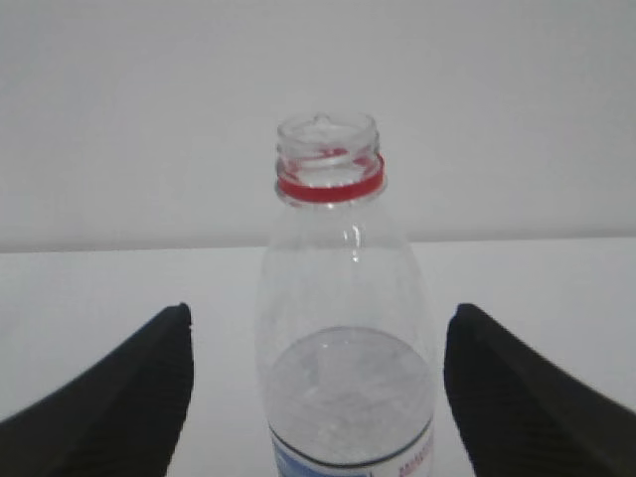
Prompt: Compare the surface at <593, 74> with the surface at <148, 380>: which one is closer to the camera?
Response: the surface at <148, 380>

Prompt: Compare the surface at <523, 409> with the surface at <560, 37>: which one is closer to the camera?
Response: the surface at <523, 409>

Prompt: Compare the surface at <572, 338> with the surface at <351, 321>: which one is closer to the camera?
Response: the surface at <351, 321>

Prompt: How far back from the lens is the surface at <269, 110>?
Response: 17.9 inches

